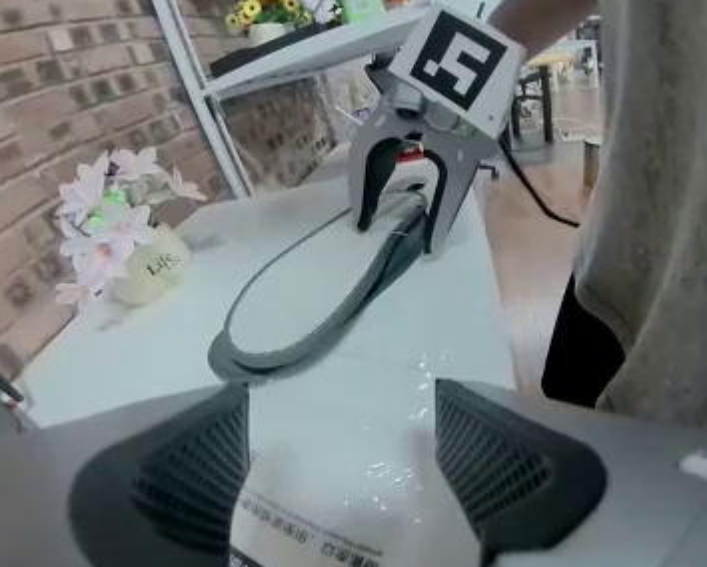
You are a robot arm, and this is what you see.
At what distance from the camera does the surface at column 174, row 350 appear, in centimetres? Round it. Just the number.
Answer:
29
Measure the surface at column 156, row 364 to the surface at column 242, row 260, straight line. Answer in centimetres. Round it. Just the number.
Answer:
18
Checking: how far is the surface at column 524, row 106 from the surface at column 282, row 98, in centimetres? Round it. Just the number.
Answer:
335
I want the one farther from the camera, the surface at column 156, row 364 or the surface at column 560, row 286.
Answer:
surface at column 560, row 286
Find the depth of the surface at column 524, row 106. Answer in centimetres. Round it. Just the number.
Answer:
297
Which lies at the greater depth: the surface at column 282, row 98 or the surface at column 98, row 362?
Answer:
surface at column 282, row 98
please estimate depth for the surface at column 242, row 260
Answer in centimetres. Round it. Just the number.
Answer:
40
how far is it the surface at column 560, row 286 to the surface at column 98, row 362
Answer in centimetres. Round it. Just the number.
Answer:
154
